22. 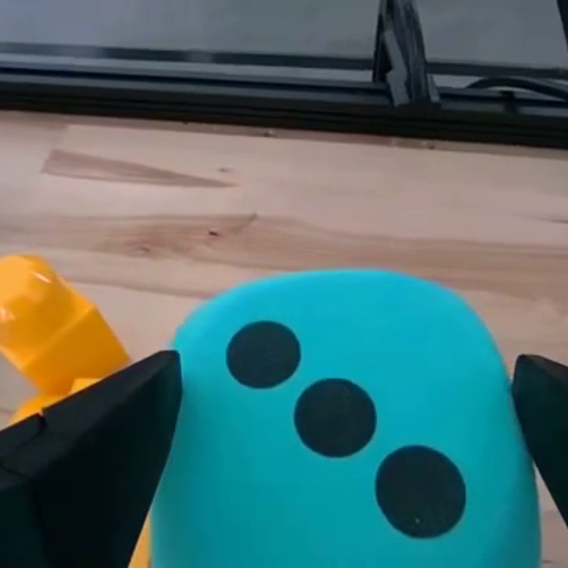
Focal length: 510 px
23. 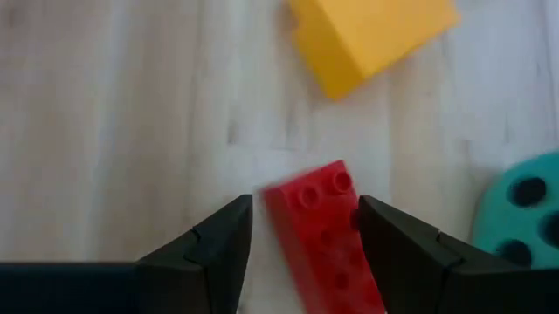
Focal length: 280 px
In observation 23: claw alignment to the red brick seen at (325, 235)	1 cm to the right / 1 cm down
